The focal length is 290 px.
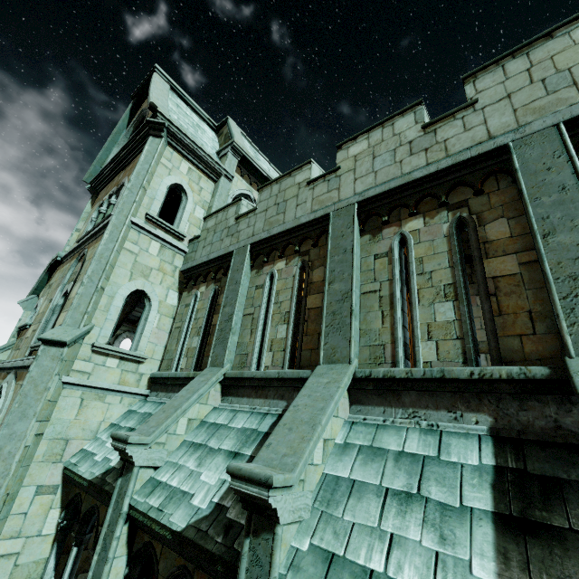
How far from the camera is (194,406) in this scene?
236 inches

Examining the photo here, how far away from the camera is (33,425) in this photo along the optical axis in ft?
20.3

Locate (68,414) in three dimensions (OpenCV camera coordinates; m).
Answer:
(-5.39, 3.06, 7.06)

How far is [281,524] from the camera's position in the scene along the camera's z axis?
2.95 m

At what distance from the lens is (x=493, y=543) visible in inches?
97.3

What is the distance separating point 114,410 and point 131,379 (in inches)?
33.8

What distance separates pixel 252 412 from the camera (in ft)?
18.4

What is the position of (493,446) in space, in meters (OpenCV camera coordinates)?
(2.25, 1.73, 3.19)

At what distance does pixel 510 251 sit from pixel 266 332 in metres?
4.60

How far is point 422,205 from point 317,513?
5046 millimetres

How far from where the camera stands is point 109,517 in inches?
190

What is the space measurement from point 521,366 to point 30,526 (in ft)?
31.9

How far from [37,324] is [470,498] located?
43.2 ft

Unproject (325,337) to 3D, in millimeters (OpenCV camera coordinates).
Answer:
(641, 868, 5191)

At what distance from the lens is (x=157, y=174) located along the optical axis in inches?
400

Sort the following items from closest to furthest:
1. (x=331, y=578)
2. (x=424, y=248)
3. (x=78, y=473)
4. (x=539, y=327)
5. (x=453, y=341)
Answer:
1. (x=331, y=578)
2. (x=539, y=327)
3. (x=453, y=341)
4. (x=424, y=248)
5. (x=78, y=473)

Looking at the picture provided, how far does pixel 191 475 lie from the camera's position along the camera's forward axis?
4715mm

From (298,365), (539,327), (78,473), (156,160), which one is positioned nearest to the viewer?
(539,327)

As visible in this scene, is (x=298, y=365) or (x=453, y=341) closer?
(x=453, y=341)

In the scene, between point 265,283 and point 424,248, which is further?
point 265,283

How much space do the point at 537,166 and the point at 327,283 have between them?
3.59 meters

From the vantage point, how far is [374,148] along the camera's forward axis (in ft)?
21.1

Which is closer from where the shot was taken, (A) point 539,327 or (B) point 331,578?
(B) point 331,578
